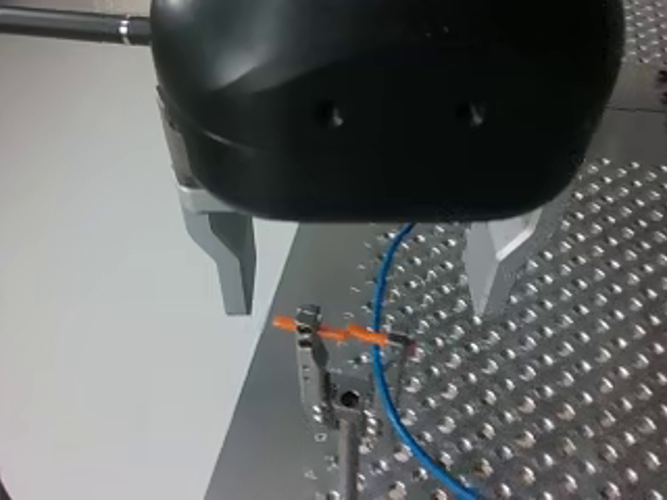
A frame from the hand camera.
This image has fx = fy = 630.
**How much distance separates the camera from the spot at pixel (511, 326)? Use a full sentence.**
From the lens, the spot at pixel (511, 326) is about 37.5 cm away.

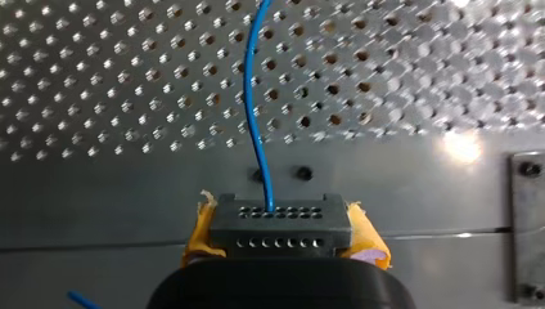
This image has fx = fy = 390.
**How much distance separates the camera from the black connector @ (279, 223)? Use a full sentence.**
From the lens, the black connector @ (279, 223) is about 11.8 cm away.

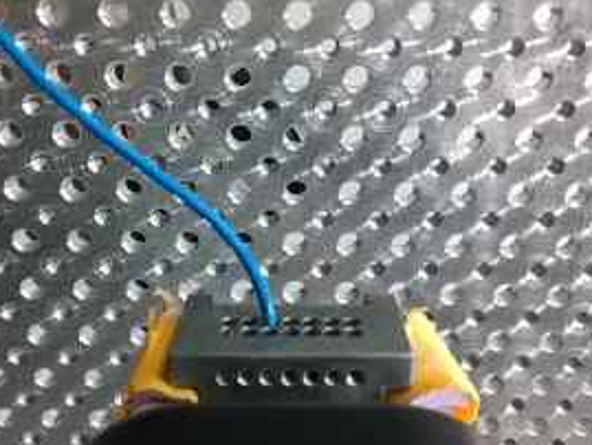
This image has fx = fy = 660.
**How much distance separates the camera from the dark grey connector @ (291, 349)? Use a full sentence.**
From the lens, the dark grey connector @ (291, 349) is about 11.8 cm away.

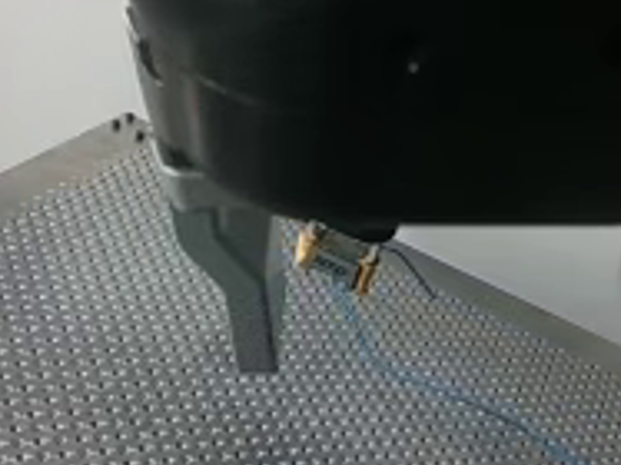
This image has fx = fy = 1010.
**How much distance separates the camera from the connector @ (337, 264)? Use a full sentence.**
From the lens, the connector @ (337, 264) is about 81.3 cm away.

